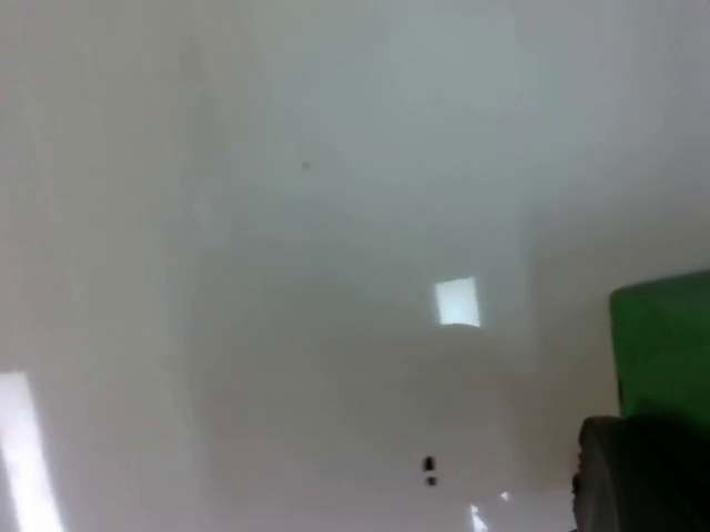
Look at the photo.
Q: Camera distance of the surface at (x=423, y=484) (centimetres)? A rough figure will do.
A: roughly 13 cm
Q: Guess how far the surface at (x=508, y=408) is from the lens. (Unit: centimetres) A rough figure will do.
A: roughly 13 cm
Q: Judge whether the surface at (x=398, y=379) lies more than 5.3 cm away from the camera.
A: yep
